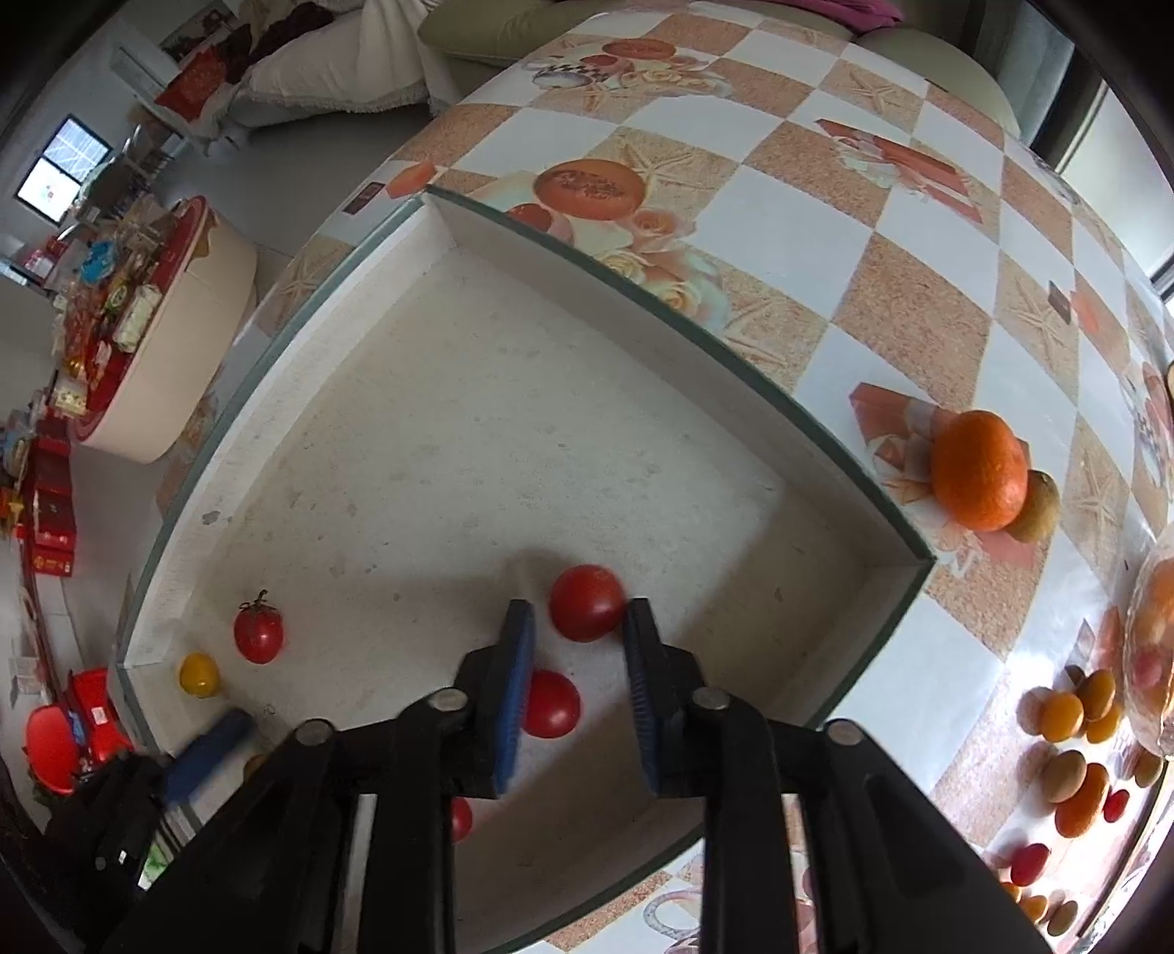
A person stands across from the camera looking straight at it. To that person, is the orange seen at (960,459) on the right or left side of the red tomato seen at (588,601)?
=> left
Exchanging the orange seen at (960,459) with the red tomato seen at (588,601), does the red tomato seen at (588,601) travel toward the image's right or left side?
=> right
